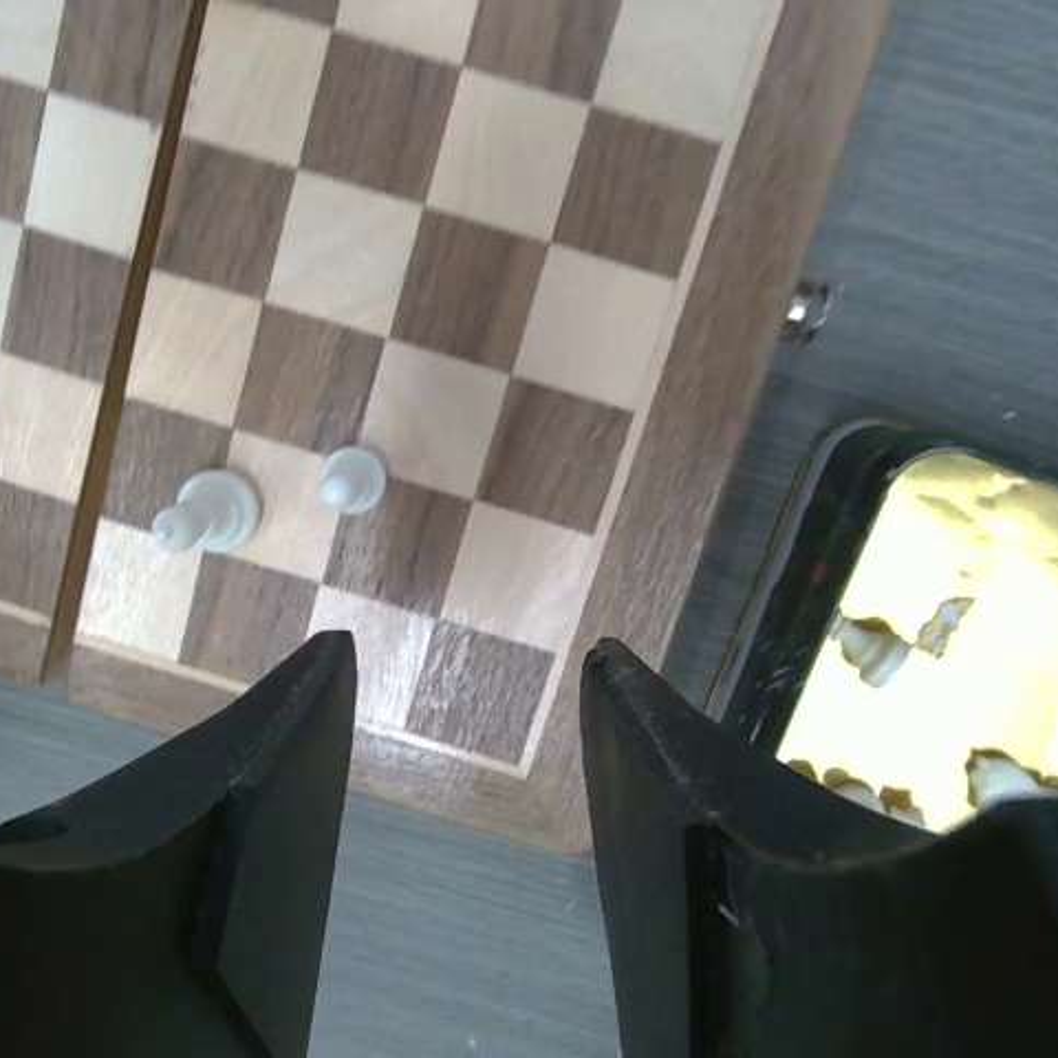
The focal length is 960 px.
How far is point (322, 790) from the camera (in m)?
0.114
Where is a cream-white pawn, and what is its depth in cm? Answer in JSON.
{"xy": [214, 516], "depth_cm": 22.2}
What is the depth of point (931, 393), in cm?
23.9
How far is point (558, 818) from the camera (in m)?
0.242
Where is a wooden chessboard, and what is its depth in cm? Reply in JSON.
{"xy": [488, 214], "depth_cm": 21.4}
